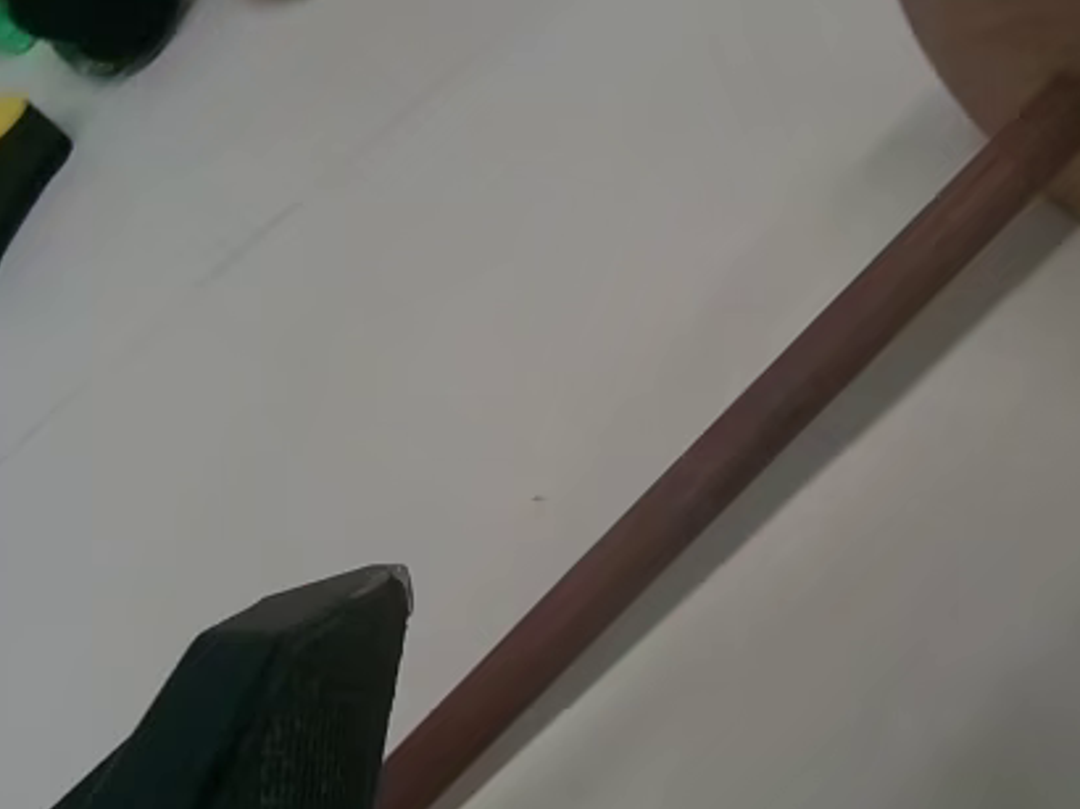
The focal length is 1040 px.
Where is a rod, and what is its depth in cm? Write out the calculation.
Location: (1026, 156)
Edge pixels: (695, 444), (741, 490)
Size in the image = √((741 − 695)² + (490 − 444)²) = 65 px
Actual size ≈ 1.2 cm
Depth = focal length × actual size / size in the image = 1040 × 1.2 / 65 = 19.2 cm
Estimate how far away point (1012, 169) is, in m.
0.18
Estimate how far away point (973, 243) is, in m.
0.18
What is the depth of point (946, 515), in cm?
19.2
